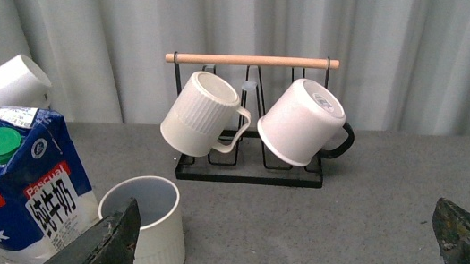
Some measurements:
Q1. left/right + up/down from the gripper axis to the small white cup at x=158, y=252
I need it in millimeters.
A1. The gripper should go 103 mm to the left and 227 mm down.

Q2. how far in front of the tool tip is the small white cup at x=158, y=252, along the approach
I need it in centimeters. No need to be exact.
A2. It's 18 cm.

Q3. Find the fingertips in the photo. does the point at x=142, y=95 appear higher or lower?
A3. The point at x=142, y=95 is higher in the photo.

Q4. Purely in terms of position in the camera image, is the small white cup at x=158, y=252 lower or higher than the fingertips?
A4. The small white cup at x=158, y=252 is lower in the camera image.

